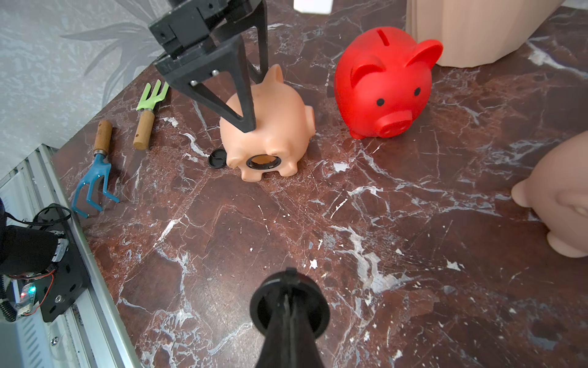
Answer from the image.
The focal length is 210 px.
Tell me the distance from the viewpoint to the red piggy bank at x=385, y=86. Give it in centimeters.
20.7
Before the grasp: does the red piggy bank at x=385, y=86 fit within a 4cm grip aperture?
no
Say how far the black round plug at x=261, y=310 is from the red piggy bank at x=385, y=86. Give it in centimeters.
21.5
